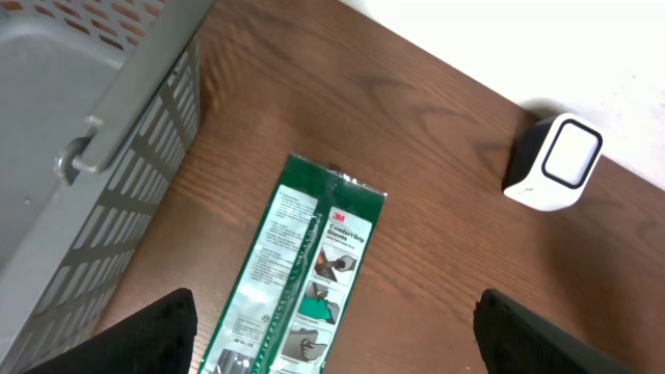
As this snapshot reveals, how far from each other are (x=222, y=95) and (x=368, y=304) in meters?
0.329

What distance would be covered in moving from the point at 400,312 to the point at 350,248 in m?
0.111

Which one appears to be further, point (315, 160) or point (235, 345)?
point (315, 160)

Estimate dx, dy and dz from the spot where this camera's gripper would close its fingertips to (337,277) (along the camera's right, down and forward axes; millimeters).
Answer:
(5, 78, 322)

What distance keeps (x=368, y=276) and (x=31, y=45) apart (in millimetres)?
464

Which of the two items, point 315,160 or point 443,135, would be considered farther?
point 443,135

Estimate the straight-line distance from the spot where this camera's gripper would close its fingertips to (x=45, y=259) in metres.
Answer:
0.120

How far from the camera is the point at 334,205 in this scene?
0.437 m

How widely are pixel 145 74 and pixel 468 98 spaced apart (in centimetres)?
48.9

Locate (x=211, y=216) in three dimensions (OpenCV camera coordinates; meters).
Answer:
(-0.147, 0.035, 0.405)

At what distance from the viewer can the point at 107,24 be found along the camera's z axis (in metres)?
0.326

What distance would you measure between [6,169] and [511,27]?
59.5cm

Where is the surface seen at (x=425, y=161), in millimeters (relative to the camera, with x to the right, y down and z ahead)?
(132, -37, 490)

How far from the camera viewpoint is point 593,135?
462mm

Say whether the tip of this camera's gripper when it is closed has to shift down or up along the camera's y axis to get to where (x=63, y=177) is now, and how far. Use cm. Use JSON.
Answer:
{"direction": "up", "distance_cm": 3.8}

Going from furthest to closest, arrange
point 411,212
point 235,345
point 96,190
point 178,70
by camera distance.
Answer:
point 411,212, point 235,345, point 178,70, point 96,190

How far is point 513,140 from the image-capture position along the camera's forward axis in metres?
0.537

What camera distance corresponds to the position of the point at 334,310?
41.0cm

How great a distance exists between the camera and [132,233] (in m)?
0.289

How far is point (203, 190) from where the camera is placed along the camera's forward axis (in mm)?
408

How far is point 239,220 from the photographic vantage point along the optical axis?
0.412 metres

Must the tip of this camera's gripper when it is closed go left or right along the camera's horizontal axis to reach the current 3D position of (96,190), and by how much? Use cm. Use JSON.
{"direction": "left", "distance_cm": 9.8}

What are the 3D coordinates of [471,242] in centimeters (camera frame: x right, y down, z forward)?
(19.8, 8.0, 48.8)

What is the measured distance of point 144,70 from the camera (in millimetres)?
147

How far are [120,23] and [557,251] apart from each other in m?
0.644

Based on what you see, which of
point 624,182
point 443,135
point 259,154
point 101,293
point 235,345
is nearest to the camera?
point 101,293

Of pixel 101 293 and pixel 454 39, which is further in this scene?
pixel 454 39
